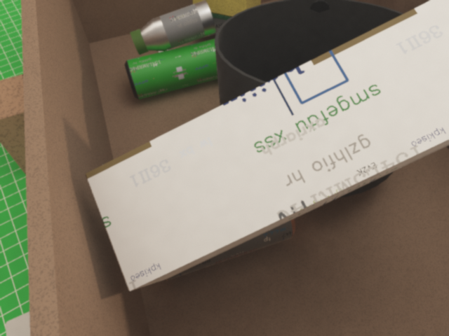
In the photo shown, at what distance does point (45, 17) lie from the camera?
0.303m

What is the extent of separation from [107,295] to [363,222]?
0.905 ft

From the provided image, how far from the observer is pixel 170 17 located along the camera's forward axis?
1.594 ft

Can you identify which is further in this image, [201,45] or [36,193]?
[201,45]

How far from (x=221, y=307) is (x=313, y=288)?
0.291ft

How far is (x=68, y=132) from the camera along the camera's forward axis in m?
0.257

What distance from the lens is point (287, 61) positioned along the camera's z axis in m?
0.471

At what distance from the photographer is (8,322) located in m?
0.359

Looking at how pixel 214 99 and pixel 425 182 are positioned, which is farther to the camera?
pixel 214 99

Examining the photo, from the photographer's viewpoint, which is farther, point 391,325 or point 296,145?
point 391,325

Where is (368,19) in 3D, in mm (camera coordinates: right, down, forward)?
(155, -161, 413)

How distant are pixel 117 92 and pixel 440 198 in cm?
42.8

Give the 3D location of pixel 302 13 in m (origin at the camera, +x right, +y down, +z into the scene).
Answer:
(0.088, -0.175, 0.434)

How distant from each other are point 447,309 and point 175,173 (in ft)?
0.950

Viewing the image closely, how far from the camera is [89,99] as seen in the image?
416 millimetres

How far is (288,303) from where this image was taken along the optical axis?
0.354 m

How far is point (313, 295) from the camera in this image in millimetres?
358
